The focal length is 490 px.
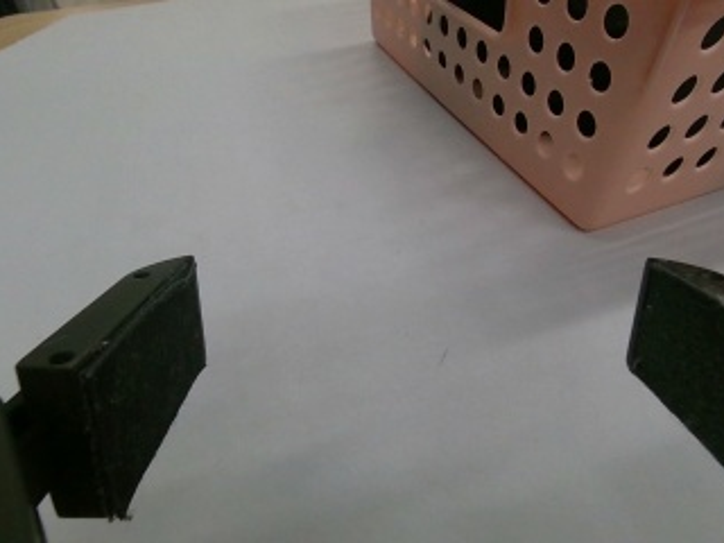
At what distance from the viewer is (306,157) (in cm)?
25.0

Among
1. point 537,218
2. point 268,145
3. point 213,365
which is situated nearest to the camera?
point 213,365

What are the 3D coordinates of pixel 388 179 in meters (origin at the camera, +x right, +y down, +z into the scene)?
(0.012, -0.044, 0.235)

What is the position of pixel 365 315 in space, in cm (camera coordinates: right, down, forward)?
(0.1, 1.6, 17.8)

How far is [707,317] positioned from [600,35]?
4.86 inches

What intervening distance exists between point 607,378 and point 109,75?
0.34 meters

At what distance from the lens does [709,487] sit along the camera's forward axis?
0.13m

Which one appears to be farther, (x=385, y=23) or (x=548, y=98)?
(x=385, y=23)

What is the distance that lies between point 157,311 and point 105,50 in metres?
0.35

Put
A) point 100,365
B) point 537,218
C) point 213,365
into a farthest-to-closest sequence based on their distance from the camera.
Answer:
1. point 537,218
2. point 213,365
3. point 100,365

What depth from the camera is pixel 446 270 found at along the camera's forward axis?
192 millimetres

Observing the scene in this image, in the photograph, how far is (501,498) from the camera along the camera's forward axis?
13.1cm

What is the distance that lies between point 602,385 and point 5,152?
307 mm

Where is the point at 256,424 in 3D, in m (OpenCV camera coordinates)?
(-0.032, 0.047, 0.150)

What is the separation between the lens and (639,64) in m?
0.15

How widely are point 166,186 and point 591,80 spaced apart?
0.625 ft

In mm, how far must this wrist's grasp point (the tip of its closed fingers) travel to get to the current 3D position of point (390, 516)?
61

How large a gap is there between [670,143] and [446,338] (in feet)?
0.37

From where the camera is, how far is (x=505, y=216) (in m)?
0.21

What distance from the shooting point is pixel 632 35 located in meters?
0.15

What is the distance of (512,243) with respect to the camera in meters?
0.20

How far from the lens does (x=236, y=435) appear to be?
0.15m

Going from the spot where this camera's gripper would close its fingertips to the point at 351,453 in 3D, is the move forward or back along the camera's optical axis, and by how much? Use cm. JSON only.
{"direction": "forward", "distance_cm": 2.9}

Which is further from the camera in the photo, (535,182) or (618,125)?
(535,182)

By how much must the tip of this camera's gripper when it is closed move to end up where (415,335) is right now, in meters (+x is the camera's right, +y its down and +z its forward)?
(0.007, 0.016, 0.058)

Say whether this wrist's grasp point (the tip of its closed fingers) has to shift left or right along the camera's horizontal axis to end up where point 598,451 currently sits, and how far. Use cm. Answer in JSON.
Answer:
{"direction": "right", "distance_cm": 5.6}

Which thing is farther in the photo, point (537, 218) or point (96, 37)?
point (96, 37)
